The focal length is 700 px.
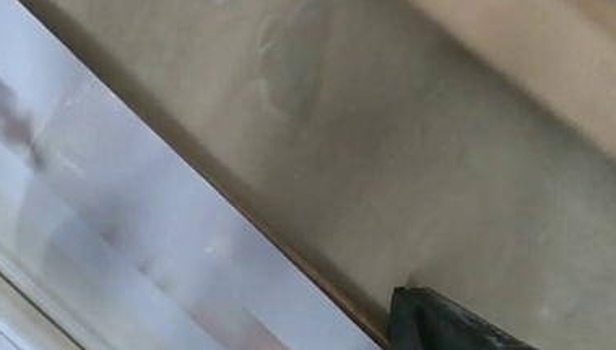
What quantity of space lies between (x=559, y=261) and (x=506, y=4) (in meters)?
0.055

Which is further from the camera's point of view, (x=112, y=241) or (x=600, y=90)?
(x=112, y=241)

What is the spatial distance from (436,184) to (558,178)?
0.023 metres

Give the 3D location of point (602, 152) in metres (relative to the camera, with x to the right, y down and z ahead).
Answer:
(0.055, -0.004, 0.138)

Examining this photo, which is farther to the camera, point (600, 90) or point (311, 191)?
point (311, 191)

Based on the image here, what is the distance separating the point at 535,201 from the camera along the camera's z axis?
14.3cm

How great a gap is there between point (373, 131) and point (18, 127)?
78 millimetres

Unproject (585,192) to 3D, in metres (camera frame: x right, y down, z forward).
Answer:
(0.053, 0.003, 0.141)

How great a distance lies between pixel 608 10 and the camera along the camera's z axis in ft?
0.430

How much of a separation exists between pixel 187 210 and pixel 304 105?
0.034m

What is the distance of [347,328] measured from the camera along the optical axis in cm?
15.3

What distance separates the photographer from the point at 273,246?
150 millimetres

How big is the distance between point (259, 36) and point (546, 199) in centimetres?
6.5

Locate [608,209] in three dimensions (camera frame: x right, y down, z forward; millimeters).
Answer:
(57, 7, 141)

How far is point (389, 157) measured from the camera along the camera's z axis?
14.4 cm

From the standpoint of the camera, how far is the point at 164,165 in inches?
5.82

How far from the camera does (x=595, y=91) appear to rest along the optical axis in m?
0.121

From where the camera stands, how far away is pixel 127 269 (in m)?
0.156

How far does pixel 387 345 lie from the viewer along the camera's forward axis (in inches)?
6.12

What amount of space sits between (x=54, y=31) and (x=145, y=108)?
2.5 cm

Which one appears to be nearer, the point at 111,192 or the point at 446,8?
the point at 446,8
